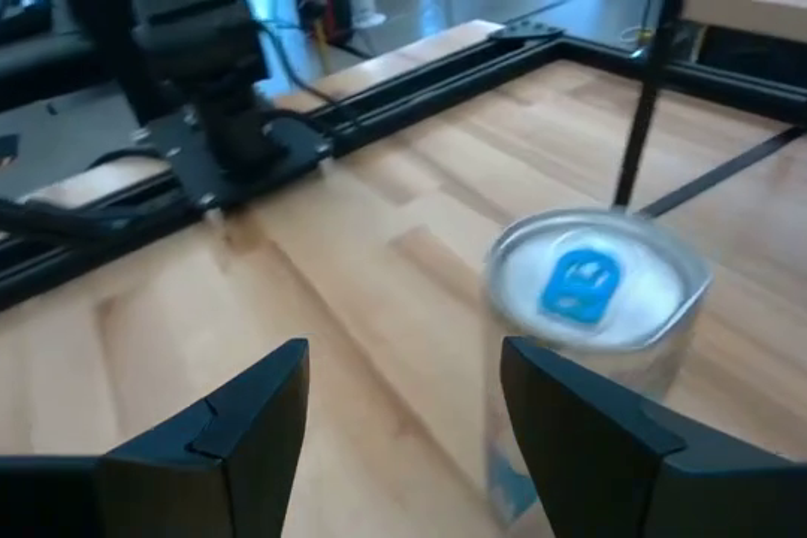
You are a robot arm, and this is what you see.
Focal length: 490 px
**Current distance from fingertips to the thin black leg near [659, 50]?
1. 184.5 cm
2. 46.1 cm
3. 92.2 cm
4. 23.0 cm**
4

**Current distance from fingertips to the can near [597, 281]?
1. 4.8 cm
2. 3.1 cm
3. 1.9 cm
4. 7.5 cm**
1

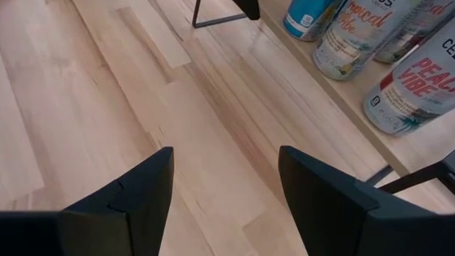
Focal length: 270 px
**Current distance from fingertips to the white can near [421, 91]?
1. 10.7 cm
2. 21.3 cm
3. 5.4 cm**
2

